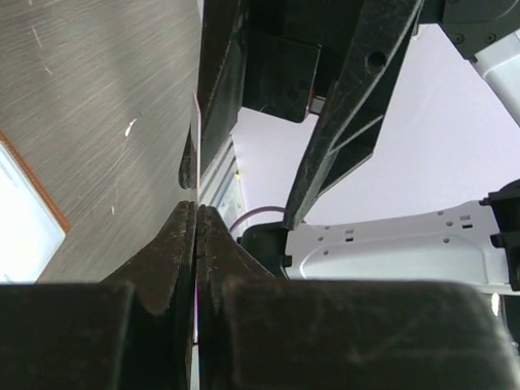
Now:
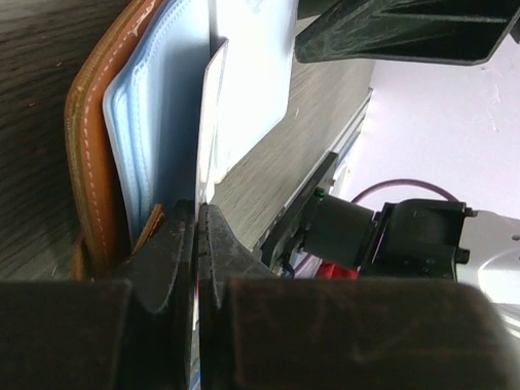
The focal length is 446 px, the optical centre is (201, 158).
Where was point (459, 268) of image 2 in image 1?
[287, 270]
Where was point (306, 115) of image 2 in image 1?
[131, 202]
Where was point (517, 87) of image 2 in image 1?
hidden
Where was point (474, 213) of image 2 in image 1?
[293, 228]
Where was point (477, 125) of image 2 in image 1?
hidden
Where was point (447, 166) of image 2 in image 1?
hidden
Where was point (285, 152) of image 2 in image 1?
[118, 239]
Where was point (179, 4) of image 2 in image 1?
out of view
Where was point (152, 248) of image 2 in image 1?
on the gripper
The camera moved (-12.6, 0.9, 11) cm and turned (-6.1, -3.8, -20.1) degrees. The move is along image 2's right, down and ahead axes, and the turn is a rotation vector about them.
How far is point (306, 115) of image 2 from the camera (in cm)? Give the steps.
Same point in image 1: (131, 202)
Lens distortion: small
Without the rotation = (131, 202) rotated by (6.1, 3.8, 20.1) degrees = (158, 134)
Disparity in x = 158 - 306 = -148 px
Pixels from centre = 158 - 201 = -43 px
Depth = (focal length * move right - pixels from centre * move ahead) / disparity = (446 * (-12.6) - (-43) * 11) / (-148) = (-5619.6 - (-473)) / (-148) = -5146.6 / (-148) = 34.8 cm
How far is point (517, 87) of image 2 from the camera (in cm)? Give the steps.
Same point in image 1: hidden, so can't triangulate
Estimated depth ~ 56.6 cm
